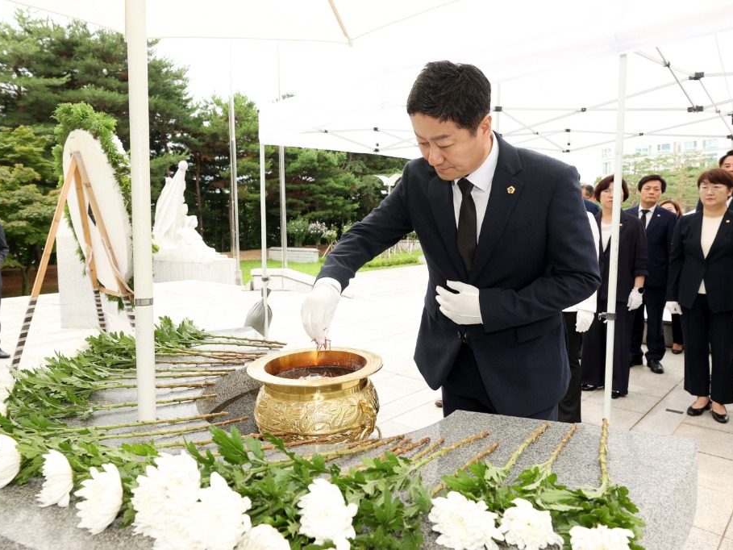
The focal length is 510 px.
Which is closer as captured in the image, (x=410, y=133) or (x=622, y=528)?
(x=622, y=528)

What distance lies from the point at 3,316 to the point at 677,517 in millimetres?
10422

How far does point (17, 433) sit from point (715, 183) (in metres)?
4.70

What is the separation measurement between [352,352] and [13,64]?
74.1ft

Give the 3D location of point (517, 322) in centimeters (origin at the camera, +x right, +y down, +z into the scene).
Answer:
(43, 13, 144)

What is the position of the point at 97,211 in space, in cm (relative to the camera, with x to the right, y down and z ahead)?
(-104, -24, 195)

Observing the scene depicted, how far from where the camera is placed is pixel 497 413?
1675mm

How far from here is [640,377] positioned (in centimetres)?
528

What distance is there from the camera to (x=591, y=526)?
90 centimetres

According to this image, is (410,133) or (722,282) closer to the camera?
(722,282)

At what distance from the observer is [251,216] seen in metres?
27.3

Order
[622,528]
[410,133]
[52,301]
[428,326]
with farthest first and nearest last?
[52,301] → [410,133] → [428,326] → [622,528]

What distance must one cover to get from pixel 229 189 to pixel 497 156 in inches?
1020

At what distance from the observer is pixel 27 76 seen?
18632mm

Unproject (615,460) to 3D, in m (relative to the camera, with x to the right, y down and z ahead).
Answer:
(0.61, 0.45, 1.25)

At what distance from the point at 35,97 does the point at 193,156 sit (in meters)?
7.65

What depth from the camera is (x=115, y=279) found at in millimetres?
2039

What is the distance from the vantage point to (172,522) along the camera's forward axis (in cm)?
89

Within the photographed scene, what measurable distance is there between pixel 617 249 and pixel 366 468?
9.19 ft

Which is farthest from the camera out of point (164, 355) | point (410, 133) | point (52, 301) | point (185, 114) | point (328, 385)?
point (185, 114)

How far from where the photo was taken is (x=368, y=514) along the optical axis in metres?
0.90

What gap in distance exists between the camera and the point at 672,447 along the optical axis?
1.32 meters

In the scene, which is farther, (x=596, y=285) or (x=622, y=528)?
(x=596, y=285)
